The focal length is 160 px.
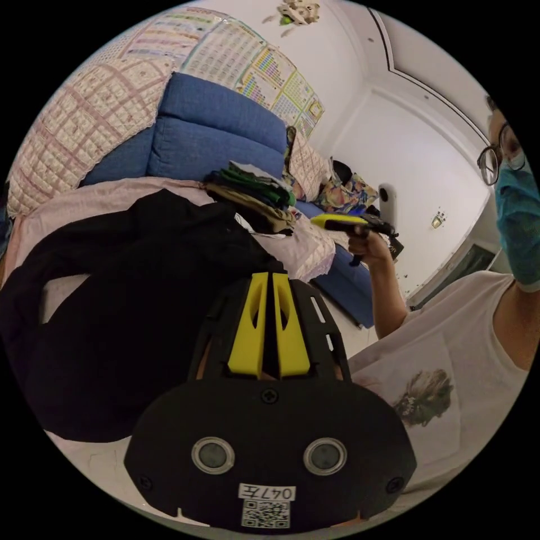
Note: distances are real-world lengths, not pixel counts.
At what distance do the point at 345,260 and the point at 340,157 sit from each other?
78.05 inches

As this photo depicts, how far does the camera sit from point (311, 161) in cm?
151.4

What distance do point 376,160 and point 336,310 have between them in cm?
239.2

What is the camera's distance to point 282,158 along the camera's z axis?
118.1 cm

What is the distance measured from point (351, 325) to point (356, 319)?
0.094m

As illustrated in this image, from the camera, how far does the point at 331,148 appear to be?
199.2cm

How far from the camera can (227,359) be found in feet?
0.209

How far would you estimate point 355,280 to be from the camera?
51.68 inches

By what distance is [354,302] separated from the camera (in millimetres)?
1434

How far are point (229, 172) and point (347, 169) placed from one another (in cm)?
226.6

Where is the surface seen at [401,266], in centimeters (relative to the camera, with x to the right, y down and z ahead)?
(223.7, -15.5, 222.5)

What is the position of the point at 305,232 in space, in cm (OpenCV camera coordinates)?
(18.9, -24.9, 88.4)

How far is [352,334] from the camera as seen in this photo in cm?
143.1

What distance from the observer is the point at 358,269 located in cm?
125.4

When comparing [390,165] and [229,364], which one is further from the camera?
[390,165]

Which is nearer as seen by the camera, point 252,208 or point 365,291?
point 252,208

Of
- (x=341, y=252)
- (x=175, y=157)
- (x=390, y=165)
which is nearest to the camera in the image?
(x=175, y=157)

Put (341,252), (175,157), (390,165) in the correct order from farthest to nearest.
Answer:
(390,165), (341,252), (175,157)

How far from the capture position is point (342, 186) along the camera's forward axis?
1897 millimetres

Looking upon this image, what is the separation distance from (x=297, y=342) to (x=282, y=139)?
60.45 inches

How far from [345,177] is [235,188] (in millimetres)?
2166

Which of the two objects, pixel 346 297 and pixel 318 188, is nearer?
pixel 346 297

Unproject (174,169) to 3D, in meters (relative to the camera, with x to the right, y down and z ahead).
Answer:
(-0.456, -0.492, 0.552)
